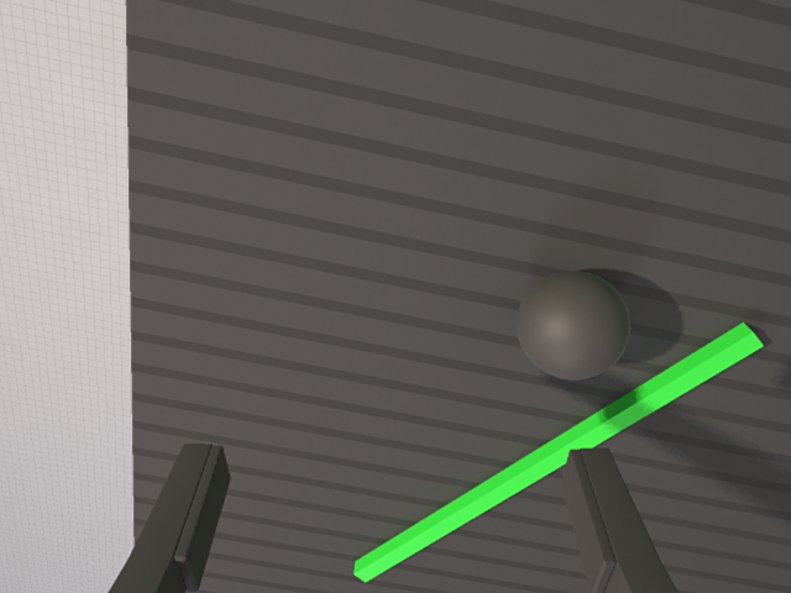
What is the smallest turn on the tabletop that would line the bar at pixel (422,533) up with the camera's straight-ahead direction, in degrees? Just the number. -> 43
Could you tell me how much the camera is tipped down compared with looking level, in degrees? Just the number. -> 62
